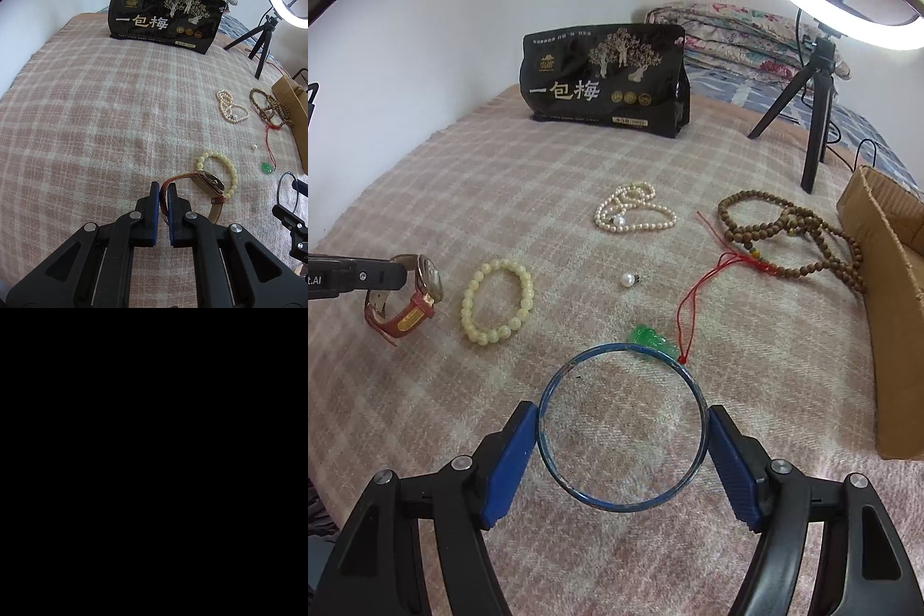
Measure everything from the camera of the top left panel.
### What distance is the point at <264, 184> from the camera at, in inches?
Close to 6.7 inches.

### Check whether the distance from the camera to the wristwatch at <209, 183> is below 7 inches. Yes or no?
yes

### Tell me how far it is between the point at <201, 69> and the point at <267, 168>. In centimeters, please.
Looks like 22.0 centimeters.

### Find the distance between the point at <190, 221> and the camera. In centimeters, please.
Somewhere near 7.4 centimeters.

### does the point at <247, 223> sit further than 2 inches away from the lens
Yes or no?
yes

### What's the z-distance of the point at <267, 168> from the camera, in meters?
It's roughly 0.182 meters from the lens.

